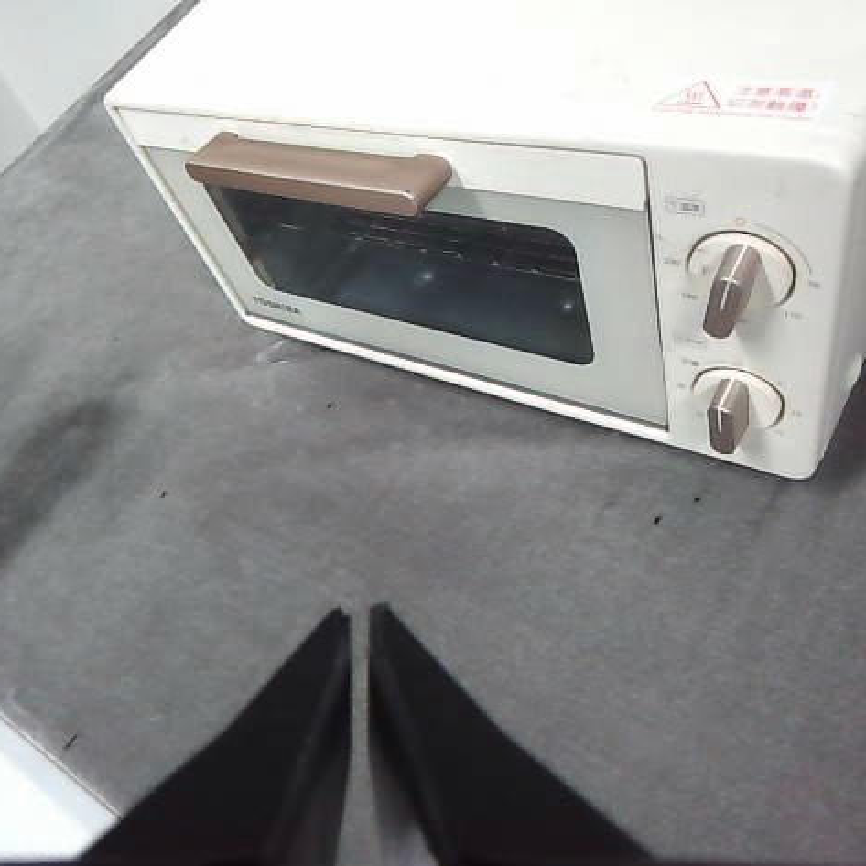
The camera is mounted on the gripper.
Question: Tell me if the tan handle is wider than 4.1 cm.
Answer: No

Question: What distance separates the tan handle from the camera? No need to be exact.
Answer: The estimated depth of the tan handle from the camera is 33 cm.

